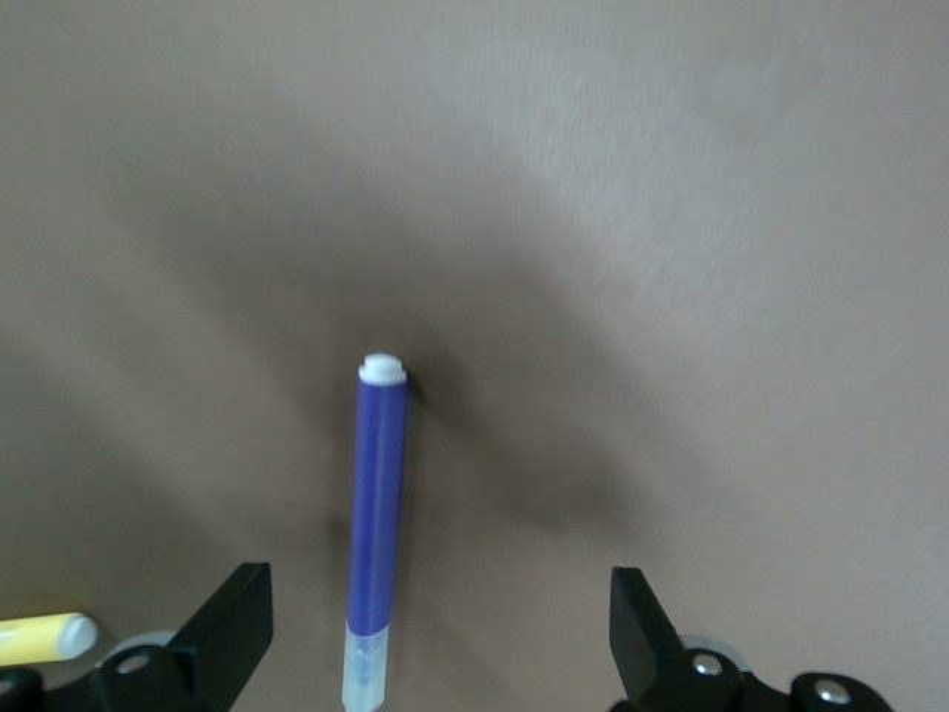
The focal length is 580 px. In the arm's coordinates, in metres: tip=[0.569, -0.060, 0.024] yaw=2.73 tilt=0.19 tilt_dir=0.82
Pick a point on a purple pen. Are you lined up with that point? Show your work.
Purple pen: at (377, 519)
Where the gripper would land: (455, 518)
Error right in the picture: about -0.024 m
Error up in the picture: about 0.005 m
Picture right, in the arm's axes = (cos(yaw), sin(yaw)) = (cos(2.73), sin(2.73)) = (-0.916, 0.400)
Picture up, in the arm's axes = (-sin(yaw), cos(yaw)) = (-0.400, -0.916)
Move = error right * picture right + error up * picture up = -0.024 * (-0.916, 0.400) + 0.005 * (-0.400, -0.916) = (0.020, -0.014) m
Target = tip + move = (0.569, -0.060) + (0.020, -0.014) = (0.589, -0.074) m
Distance to move = sqrt(0.020^2 + (-0.014)^2) = 0.024 m
Lined up (within 0.02 m)? 0.024 >= 0.02, so no
